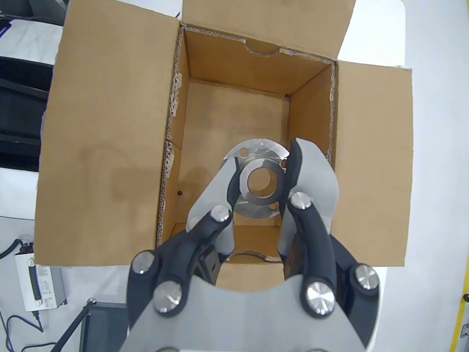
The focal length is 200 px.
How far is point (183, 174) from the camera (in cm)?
40.6
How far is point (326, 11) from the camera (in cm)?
28.3
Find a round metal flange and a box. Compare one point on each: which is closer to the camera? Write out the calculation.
Round metal flange: at (254, 206), depth ≈ 12.6 cm
Box: at (151, 97), depth ≈ 23.4 cm
Depths: 12.6 < 23.4
Answer: round metal flange
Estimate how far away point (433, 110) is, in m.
1.439
